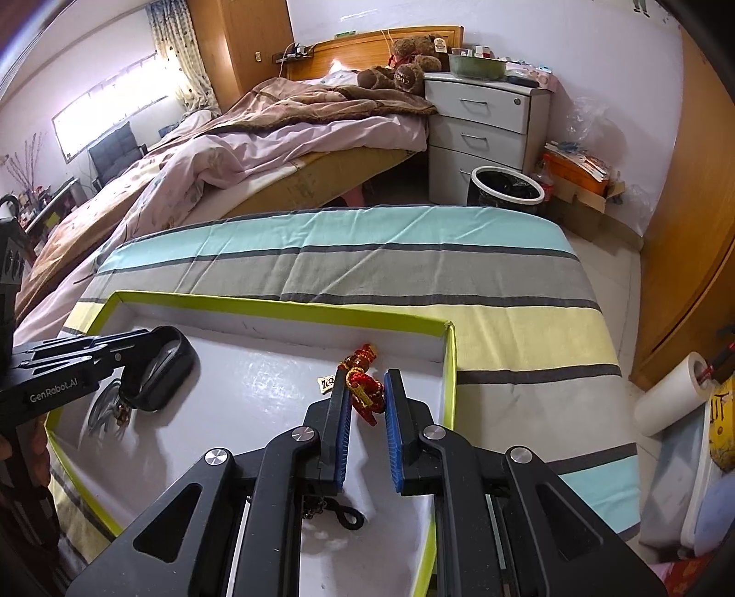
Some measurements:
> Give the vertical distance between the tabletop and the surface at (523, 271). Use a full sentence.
The surface at (523, 271) is 0.0 cm above the tabletop.
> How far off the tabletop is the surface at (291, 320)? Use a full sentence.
Relative to the tabletop, the height of the surface at (291, 320) is 2.1 cm.
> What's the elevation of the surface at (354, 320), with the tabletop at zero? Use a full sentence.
Measured up from the tabletop, the surface at (354, 320) is at 2.6 cm.
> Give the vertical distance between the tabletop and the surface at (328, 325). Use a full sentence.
Measured up from the tabletop, the surface at (328, 325) is at 2.1 cm.
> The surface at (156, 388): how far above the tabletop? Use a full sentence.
Relative to the tabletop, the height of the surface at (156, 388) is 1.6 cm.
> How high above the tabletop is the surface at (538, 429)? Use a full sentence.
Relative to the tabletop, the height of the surface at (538, 429) is 0.0 cm.
